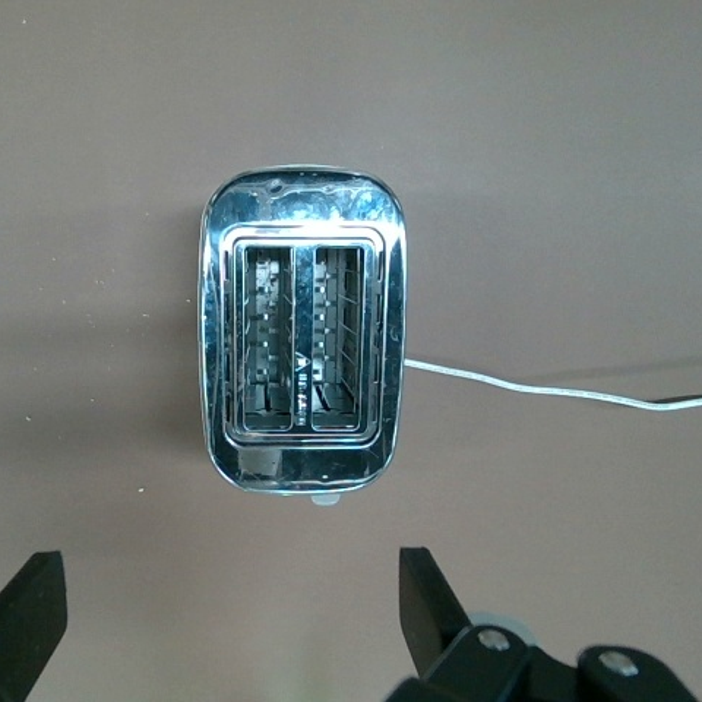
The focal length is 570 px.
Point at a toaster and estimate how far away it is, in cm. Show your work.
Position in the image: (303, 347)
Opposite edges: (298, 493), (304, 167)
Span in pixels = sqrt((304 - 298)**2 + (493 - 167)**2) = 326 px
Physical span ~ 24.6 cm
Distance = focal length * physical span / span in pixels = 570 * 24.6 / 326 = 43.0 cm
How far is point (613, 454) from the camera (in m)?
0.63
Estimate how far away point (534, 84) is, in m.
0.56
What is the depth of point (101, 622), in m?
0.66
